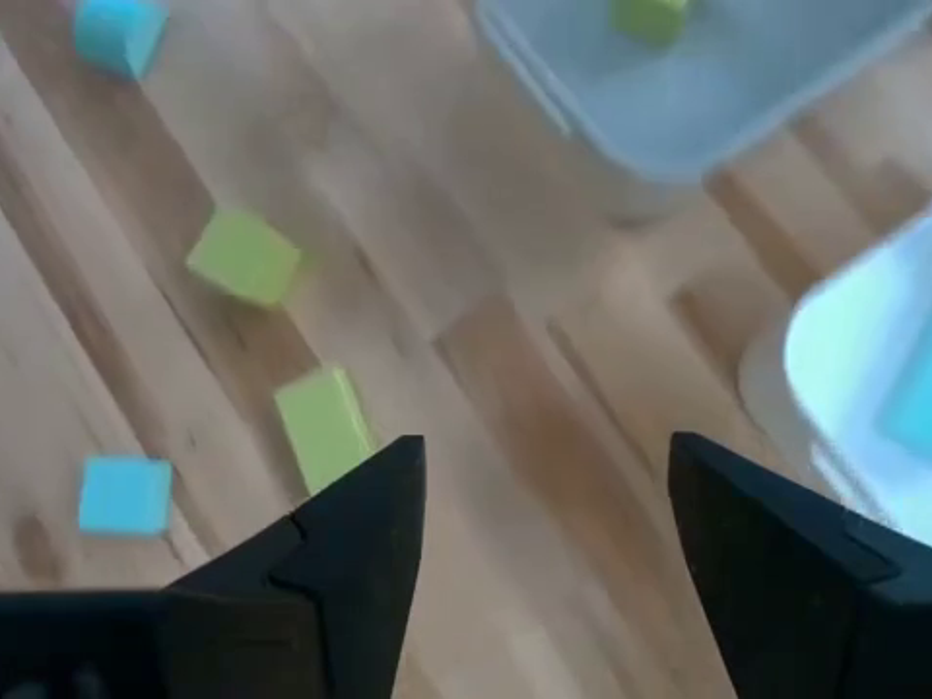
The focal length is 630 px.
### Drawing a vertical divider line midway between the yellow-green block @ <317, 400> and the small teal block @ <127, 482>, which side of it is the yellow-green block @ <317, 400> on, left or right?
[1] right
[2] left
[1] right

### Suppose the left side of the image were blacked out. Would the small teal block @ <127, 482> be hidden?
[1] yes
[2] no
[1] yes

